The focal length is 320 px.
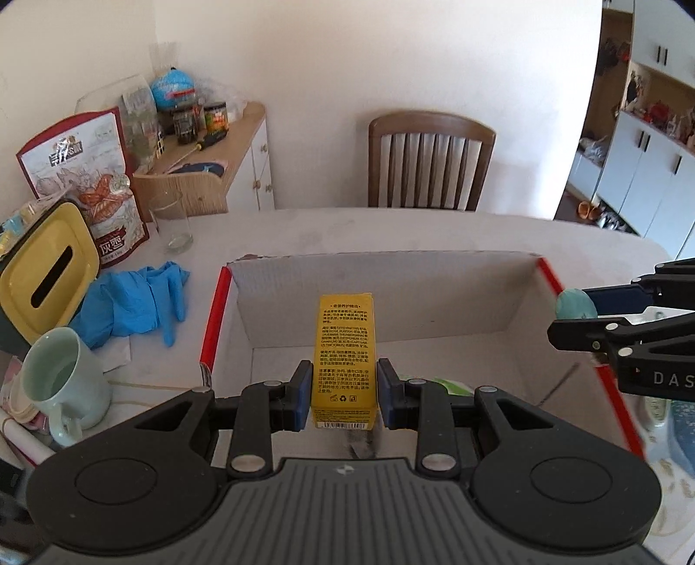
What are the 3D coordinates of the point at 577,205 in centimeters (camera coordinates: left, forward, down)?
(-201.0, 221.5, -72.1)

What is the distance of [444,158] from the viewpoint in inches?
41.24

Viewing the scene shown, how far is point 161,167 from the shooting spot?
1.969ft

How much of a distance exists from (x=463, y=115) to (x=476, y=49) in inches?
10.26

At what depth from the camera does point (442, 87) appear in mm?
915

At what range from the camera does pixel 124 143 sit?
33.6 cm

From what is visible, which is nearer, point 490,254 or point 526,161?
point 490,254

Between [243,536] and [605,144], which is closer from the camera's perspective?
[243,536]

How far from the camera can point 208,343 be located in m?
0.19

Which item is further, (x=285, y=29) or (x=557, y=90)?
(x=557, y=90)

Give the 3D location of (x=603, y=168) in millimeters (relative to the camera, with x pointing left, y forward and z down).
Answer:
(-2126, 1887, -990)

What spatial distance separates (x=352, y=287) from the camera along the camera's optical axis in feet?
0.88

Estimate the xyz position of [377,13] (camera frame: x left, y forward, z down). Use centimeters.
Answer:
(-10.1, 72.7, -84.5)

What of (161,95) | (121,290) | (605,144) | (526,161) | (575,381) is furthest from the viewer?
(605,144)

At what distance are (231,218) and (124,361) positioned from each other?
0.932ft

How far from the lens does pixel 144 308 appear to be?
1.014ft

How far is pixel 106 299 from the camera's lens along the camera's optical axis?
0.30 meters

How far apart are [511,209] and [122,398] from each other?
4.881ft

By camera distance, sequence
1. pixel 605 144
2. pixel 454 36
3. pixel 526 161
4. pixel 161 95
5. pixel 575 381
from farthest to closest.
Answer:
pixel 605 144 > pixel 526 161 > pixel 454 36 > pixel 161 95 > pixel 575 381

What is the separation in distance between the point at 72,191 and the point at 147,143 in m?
0.33

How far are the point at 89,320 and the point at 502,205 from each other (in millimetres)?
1443

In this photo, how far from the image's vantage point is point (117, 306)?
0.989 ft

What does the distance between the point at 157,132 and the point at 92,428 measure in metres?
0.68
